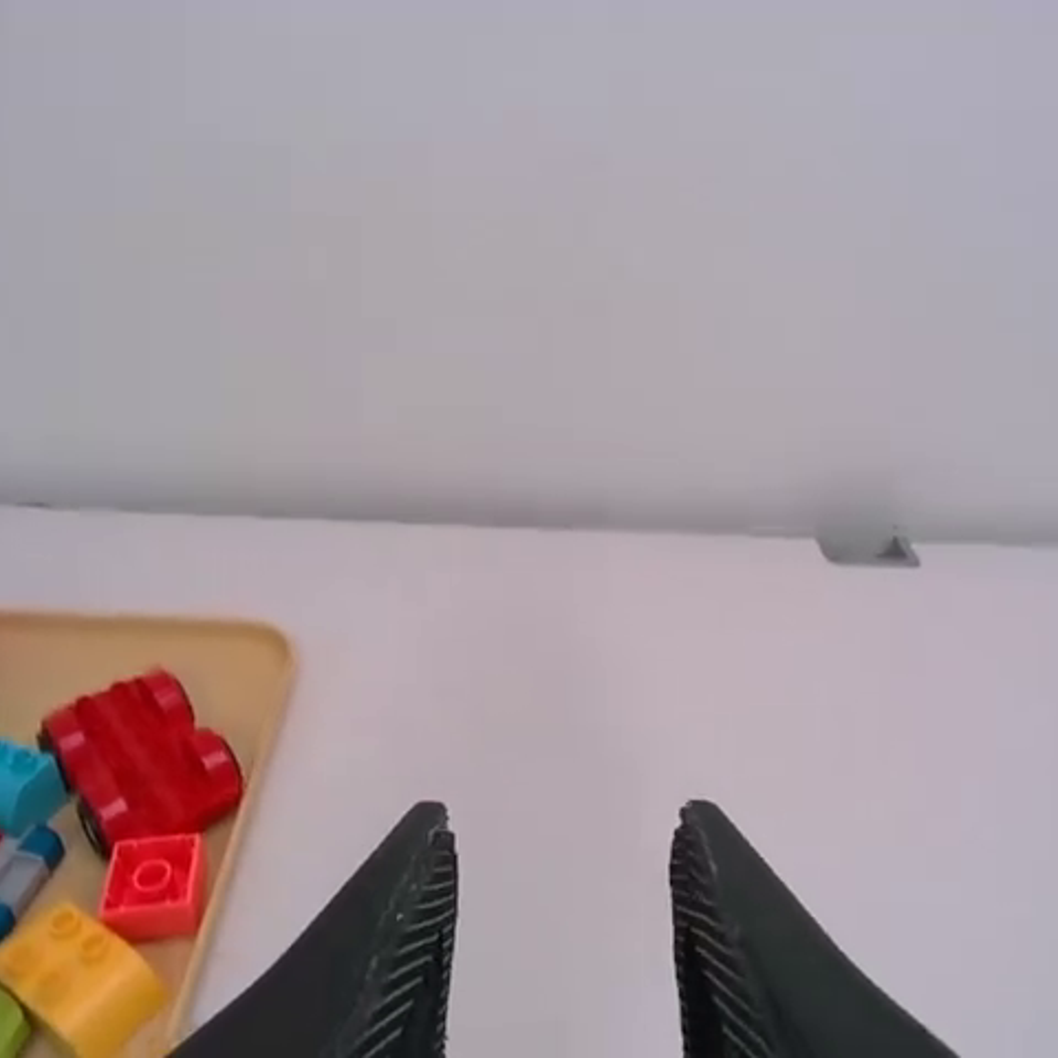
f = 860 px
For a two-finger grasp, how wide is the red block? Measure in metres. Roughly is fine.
0.04 m

